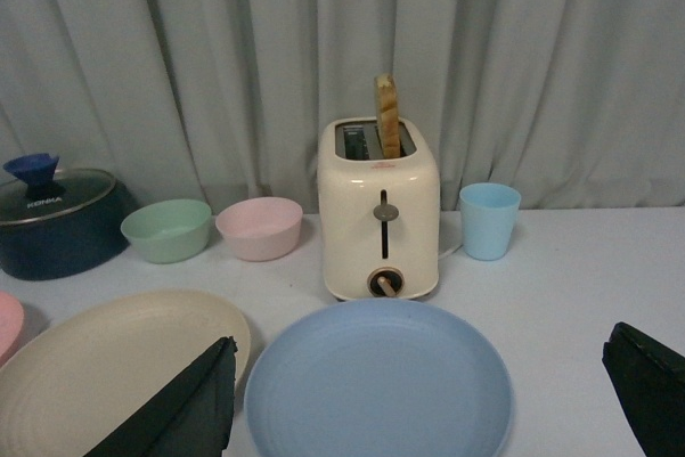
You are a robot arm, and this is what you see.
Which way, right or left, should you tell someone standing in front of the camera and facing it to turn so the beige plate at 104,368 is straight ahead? right
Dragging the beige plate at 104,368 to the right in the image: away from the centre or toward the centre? toward the centre
